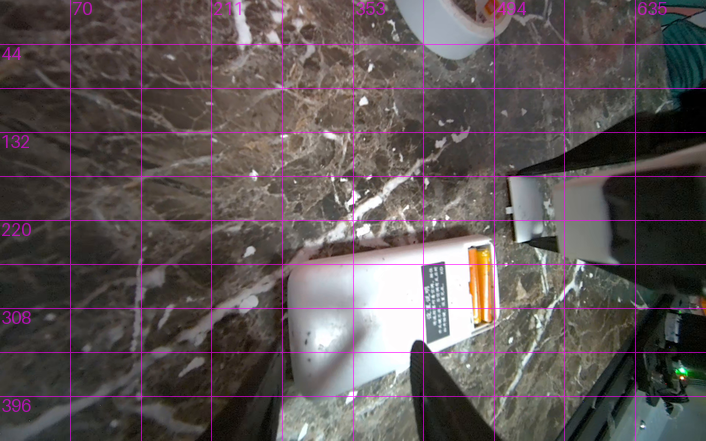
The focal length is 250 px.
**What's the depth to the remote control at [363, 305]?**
The depth is 11.0cm.

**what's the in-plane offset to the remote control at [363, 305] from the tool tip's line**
Move 0.9cm to the right and 0.4cm up.

